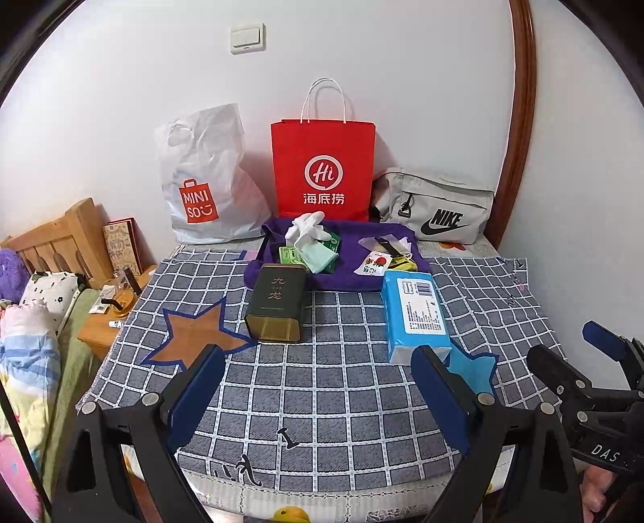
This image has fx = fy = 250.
The grey Nike pouch or the purple towel, which one's closer?
A: the grey Nike pouch
B: the purple towel
B
Given the red paper bag at pixel (322,169) and the checked cloth at pixel (322,386), return the one farther from the camera.
A: the checked cloth
B: the red paper bag
B
Find which of the brown star and the white Miniso bag at pixel (205,181) lies farther from the camera.
A: the white Miniso bag
B: the brown star
A
So which is further, the pale green folded cloth at pixel (317,257) or the dark green tin?
A: the pale green folded cloth
B: the dark green tin
A
Tell me the distance from the camera to the white glove.
A: 180 cm
B: 94 cm
C: 49 cm
D: 344 cm
C
